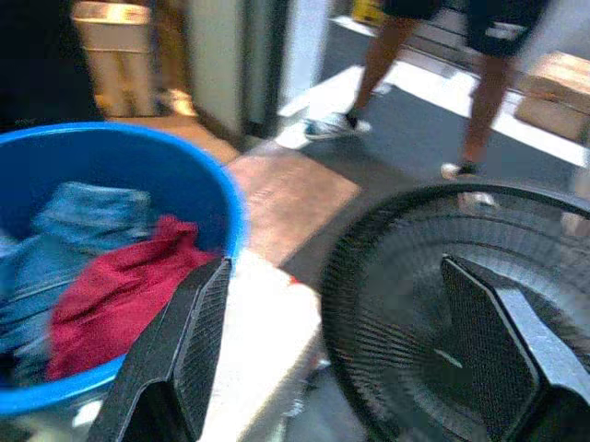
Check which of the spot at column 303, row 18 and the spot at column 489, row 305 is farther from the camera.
the spot at column 303, row 18
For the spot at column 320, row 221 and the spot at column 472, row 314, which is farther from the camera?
the spot at column 320, row 221
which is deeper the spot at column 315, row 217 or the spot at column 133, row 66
the spot at column 133, row 66
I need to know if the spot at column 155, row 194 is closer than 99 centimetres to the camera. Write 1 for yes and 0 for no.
1
